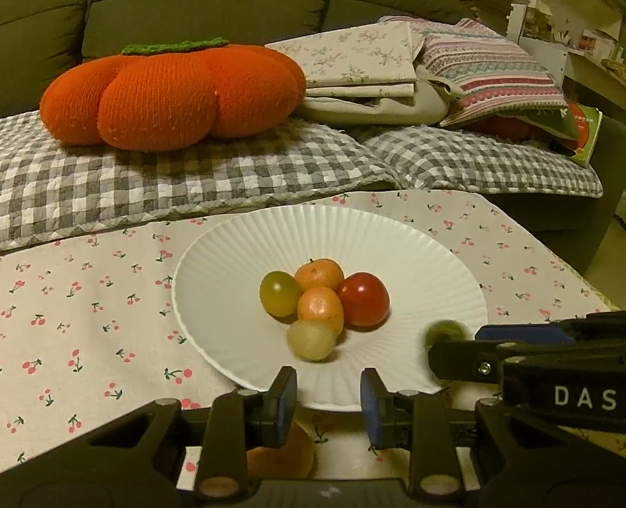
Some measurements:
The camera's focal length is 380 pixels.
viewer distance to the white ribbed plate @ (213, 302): 234 millimeters
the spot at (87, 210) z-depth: 326 millimeters
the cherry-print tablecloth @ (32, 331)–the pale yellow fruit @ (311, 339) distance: 217 millimeters
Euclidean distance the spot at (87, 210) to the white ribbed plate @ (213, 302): 202 millimeters
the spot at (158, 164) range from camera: 378 millimeters
